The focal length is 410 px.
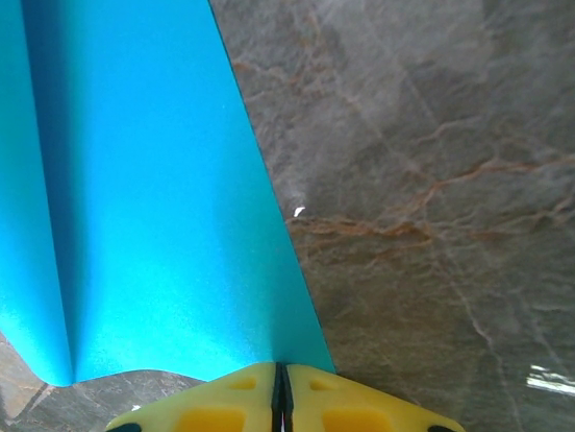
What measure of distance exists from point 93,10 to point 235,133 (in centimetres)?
2.9

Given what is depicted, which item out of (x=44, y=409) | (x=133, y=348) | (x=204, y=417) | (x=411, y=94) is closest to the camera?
(x=411, y=94)

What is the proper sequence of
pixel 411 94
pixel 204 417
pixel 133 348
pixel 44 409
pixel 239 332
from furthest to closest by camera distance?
pixel 44 409 > pixel 133 348 > pixel 239 332 > pixel 204 417 > pixel 411 94

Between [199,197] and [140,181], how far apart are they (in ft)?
0.05

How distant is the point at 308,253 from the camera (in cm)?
6.9

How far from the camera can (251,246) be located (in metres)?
0.07

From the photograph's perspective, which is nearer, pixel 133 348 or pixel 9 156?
pixel 9 156

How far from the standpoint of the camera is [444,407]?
7.2 cm

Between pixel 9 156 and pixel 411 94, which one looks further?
pixel 9 156

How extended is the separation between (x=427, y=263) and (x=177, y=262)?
0.05m

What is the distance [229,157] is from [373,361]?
0.04m

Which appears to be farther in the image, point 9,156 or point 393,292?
point 9,156

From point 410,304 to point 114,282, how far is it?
0.08m

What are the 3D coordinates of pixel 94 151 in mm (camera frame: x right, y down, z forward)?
(-39, -13, 81)

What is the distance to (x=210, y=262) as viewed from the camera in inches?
3.23

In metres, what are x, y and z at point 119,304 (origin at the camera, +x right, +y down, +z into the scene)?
(-0.046, 0.024, 0.111)

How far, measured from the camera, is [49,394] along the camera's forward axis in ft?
0.69

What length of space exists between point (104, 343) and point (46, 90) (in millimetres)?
86

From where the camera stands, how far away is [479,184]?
0.05 meters

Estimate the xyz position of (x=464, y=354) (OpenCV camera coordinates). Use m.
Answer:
(0.028, 0.022, 0.064)

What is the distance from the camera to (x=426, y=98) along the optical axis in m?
0.05

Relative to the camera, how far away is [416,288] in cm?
6.2

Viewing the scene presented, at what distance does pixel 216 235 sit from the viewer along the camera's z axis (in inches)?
3.04
